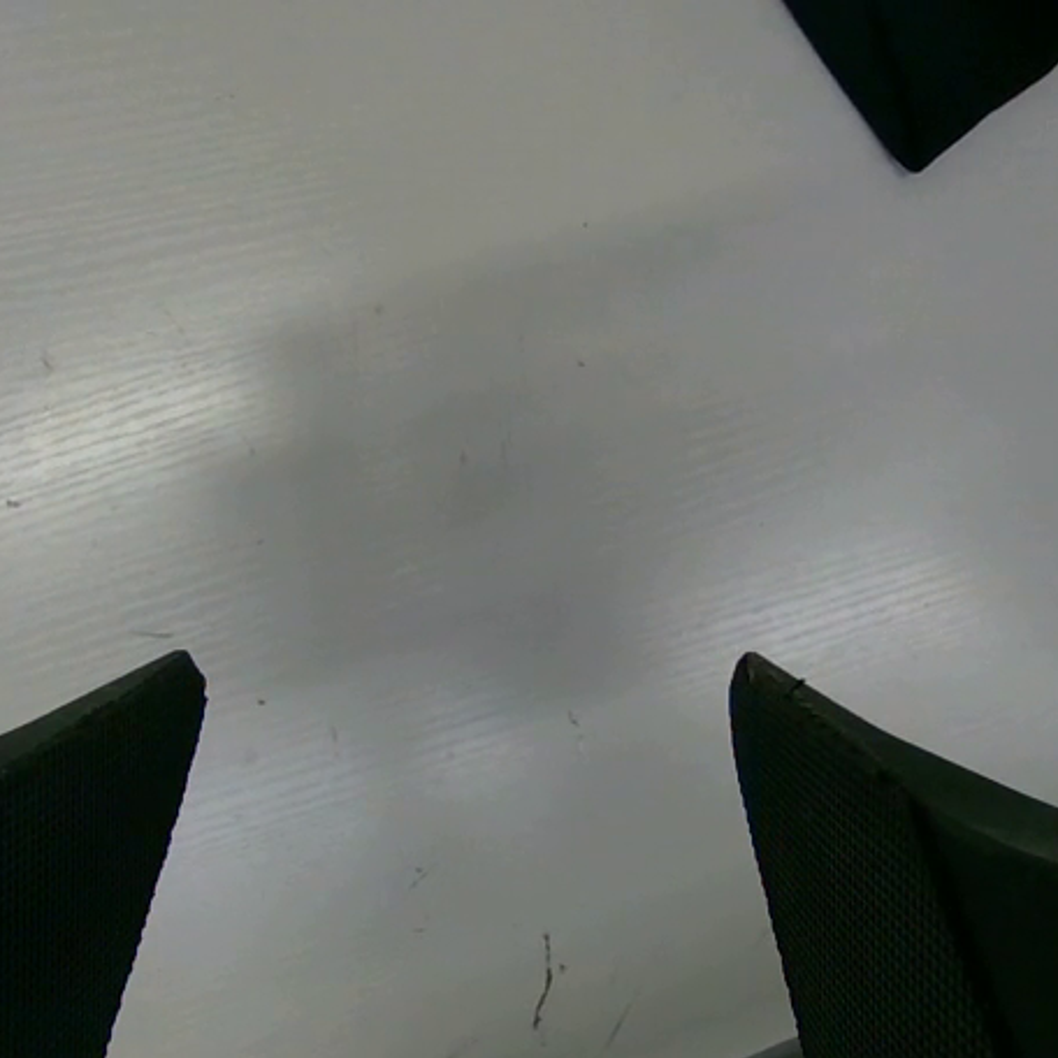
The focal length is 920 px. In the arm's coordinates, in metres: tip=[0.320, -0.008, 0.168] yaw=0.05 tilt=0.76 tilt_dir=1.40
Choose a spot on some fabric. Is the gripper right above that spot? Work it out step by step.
Fabric: pixel (926, 68)
Spot straight below the gripper: (382, 548)
Offset right in the image ≈ 0.181 m
Offset up in the image ≈ 0.161 m
Image right, in the arm's axes = (cos(yaw), sin(yaw)) = (cos(0.05), sin(0.05)) = (0.999, 0.050)
Image up, in the arm's axes = (-sin(yaw), cos(yaw)) = (-0.050, 0.999)
Move = offset right · image right + offset up · image up = 0.181 · (0.999, 0.050) + 0.161 · (-0.050, 0.999) = (0.173, 0.170) m
Goal = tip + move = (0.320, -0.008) + (0.173, 0.170) = (0.493, 0.162) m
Distance to move = √(0.173² + 0.170²) = 0.243 m
Lined up (within 0.02 m)? 0.243 ≥ 0.02, so no
